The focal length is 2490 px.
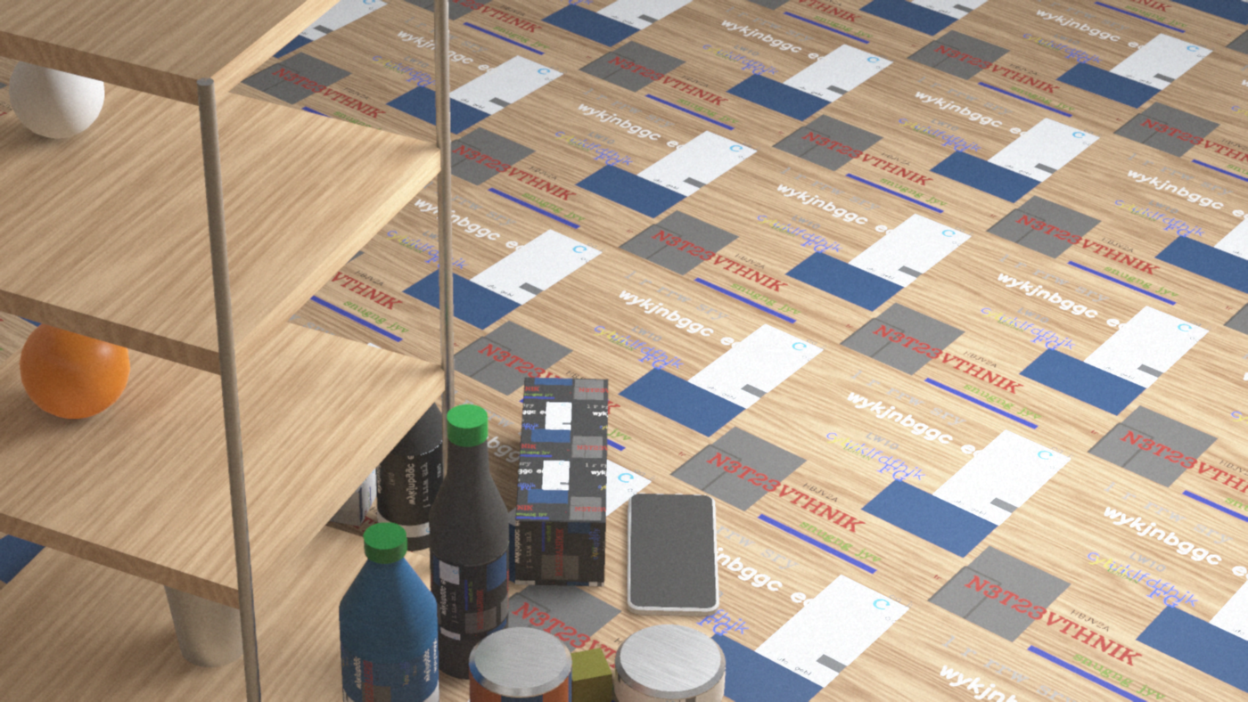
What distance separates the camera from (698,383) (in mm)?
2266

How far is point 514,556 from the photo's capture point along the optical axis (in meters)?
2.054

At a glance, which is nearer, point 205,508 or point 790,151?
point 205,508

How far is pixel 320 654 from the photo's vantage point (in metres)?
1.921

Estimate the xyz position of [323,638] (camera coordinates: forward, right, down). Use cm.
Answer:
(193.7, -23.4, 22.4)

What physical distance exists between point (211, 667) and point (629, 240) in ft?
2.418

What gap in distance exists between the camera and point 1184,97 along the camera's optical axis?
2.742 meters

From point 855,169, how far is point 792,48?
0.274 metres

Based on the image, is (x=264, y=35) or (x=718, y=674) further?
(x=718, y=674)

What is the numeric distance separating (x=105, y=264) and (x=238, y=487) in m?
0.177

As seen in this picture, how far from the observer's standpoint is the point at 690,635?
6.314 feet

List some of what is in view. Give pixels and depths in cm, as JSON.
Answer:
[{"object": "box", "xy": [562, 483], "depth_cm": 202.7}, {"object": "cube", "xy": [591, 677], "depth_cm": 188.8}]

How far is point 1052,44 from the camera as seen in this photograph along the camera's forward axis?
283.8 cm

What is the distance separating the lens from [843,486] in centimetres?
214.3

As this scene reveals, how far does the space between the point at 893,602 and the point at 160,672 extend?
586 mm

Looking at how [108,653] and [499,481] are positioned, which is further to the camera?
[499,481]

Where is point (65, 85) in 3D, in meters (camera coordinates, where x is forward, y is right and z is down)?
(1.748, -0.393, -0.187)

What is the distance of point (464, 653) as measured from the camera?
6.277ft
